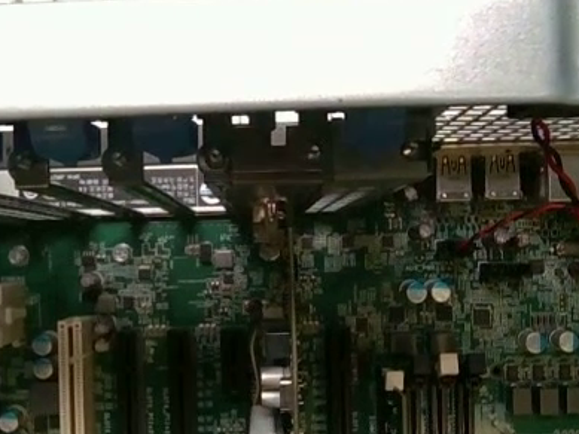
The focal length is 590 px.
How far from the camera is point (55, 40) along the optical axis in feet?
0.27

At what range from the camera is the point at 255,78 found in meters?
0.08

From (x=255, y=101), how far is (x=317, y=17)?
1.5 cm

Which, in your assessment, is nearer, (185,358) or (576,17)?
(576,17)

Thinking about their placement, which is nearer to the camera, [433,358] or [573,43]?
[573,43]

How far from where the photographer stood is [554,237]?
23.8 centimetres

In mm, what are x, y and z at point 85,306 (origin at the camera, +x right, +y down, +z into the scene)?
(-81, 36, 225)

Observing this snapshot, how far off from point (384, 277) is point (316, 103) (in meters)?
0.16

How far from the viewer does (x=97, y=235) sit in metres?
0.23

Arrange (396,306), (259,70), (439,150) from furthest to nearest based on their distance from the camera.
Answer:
1. (396,306)
2. (439,150)
3. (259,70)

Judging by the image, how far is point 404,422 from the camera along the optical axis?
22.6 centimetres

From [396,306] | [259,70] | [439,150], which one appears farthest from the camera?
[396,306]

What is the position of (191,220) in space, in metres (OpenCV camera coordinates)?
(-0.039, 0.002, 0.230)

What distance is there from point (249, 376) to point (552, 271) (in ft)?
0.41

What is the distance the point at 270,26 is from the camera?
84 mm

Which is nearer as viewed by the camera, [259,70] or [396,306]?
[259,70]

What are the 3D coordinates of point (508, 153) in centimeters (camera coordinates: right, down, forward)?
(7.8, -2.2, 21.9)

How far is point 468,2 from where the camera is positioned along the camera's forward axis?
0.09m

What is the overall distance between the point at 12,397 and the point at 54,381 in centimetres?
2.0

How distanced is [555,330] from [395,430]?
74 millimetres

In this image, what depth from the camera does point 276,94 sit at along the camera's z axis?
0.08m

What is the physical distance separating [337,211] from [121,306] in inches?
3.64

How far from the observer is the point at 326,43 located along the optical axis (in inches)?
3.32
